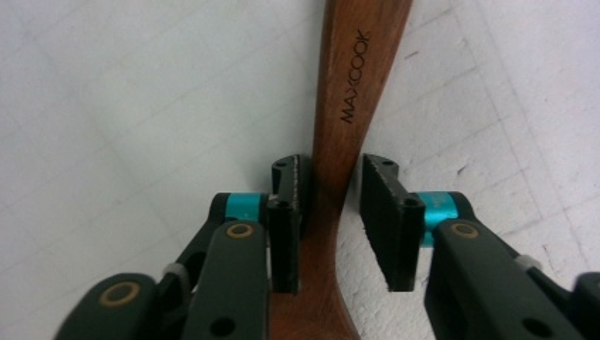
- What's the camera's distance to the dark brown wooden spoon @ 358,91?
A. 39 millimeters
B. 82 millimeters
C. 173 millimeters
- B
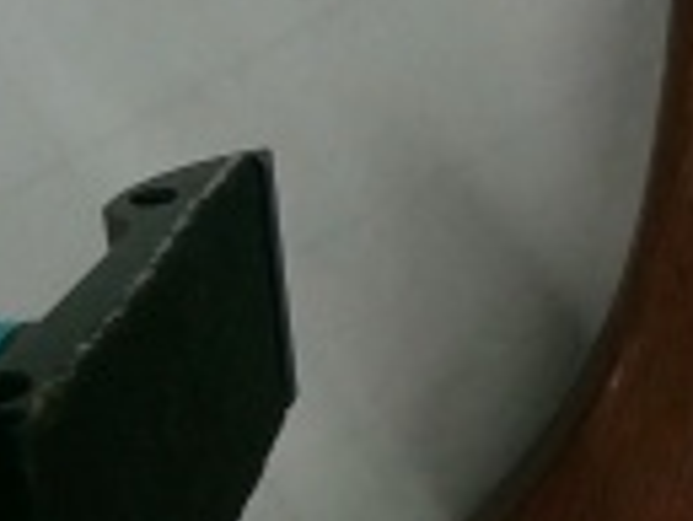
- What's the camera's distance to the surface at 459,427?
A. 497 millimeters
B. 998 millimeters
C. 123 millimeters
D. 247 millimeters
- C
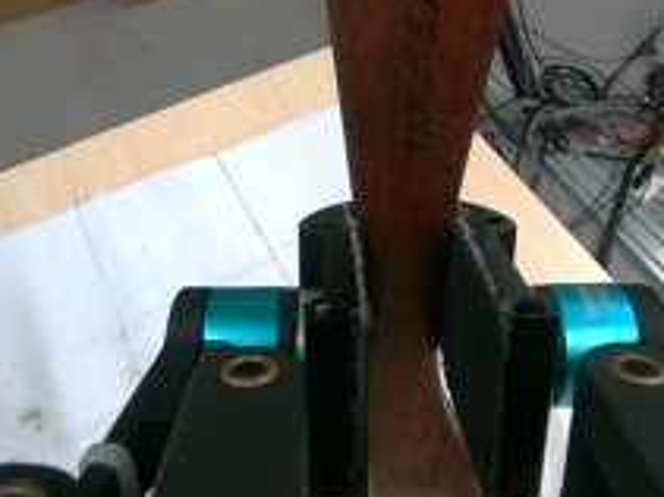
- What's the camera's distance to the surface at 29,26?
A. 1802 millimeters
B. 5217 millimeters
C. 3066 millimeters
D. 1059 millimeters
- A
